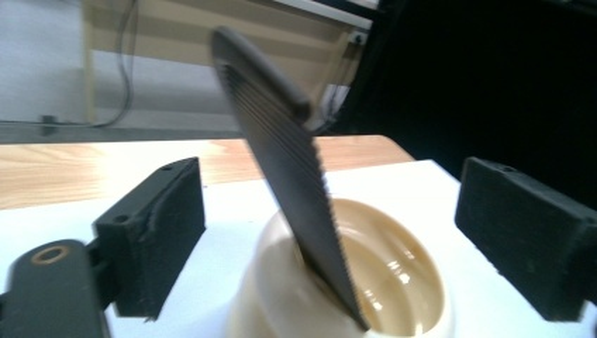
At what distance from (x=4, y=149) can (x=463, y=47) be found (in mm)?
1253

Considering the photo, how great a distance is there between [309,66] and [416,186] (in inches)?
54.93

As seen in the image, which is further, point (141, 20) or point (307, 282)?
point (141, 20)

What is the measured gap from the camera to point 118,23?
116.1cm

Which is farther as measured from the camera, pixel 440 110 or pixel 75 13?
pixel 75 13

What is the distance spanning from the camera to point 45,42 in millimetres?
1820

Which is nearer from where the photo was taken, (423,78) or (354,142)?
(354,142)

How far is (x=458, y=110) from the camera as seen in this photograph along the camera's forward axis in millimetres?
1128

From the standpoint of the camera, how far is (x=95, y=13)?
1.12 metres

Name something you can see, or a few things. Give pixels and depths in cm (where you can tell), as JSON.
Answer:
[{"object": "comb", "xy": [282, 155]}, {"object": "cup", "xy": [394, 282], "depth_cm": 17.9}]

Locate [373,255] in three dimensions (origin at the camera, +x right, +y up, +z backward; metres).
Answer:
(0.045, -0.052, -0.184)

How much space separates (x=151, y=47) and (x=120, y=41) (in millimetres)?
114

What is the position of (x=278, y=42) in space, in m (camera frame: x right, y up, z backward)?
(-0.101, 0.626, -1.513)

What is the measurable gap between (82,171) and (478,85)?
1178 millimetres

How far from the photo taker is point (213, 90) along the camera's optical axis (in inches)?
78.49

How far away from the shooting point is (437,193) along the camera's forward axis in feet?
1.43

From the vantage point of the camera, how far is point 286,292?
0.405ft

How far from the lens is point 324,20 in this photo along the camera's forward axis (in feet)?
5.07
